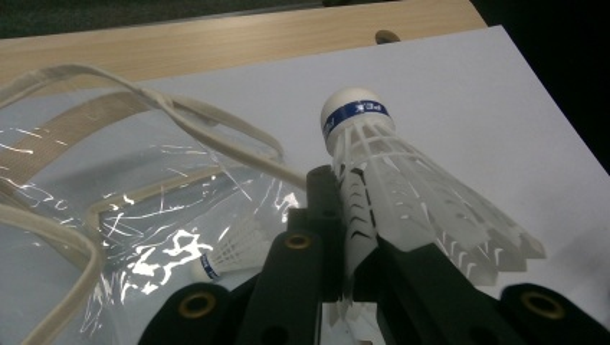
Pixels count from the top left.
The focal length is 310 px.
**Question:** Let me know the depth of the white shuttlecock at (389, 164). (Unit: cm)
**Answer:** 9.4 cm

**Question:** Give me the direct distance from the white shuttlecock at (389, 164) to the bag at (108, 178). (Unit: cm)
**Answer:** 31.5 cm

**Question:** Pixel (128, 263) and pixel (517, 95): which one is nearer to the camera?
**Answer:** pixel (128, 263)

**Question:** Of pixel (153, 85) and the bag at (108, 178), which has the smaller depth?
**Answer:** the bag at (108, 178)

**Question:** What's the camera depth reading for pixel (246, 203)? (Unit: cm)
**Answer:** 34.4 cm

